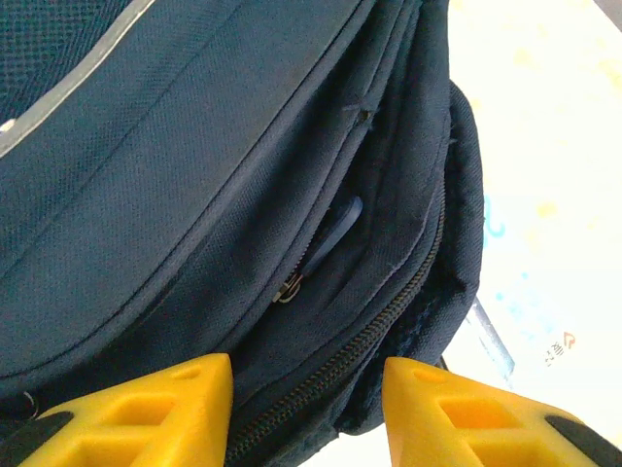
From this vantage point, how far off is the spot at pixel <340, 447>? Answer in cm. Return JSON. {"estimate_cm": 15.8}
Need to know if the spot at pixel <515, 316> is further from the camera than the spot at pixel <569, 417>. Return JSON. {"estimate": true}
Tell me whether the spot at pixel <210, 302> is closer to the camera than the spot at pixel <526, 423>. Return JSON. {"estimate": false}
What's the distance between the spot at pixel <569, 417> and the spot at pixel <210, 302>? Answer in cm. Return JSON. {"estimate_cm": 8.1}
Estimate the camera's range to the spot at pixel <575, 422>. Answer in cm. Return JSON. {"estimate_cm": 6.3}
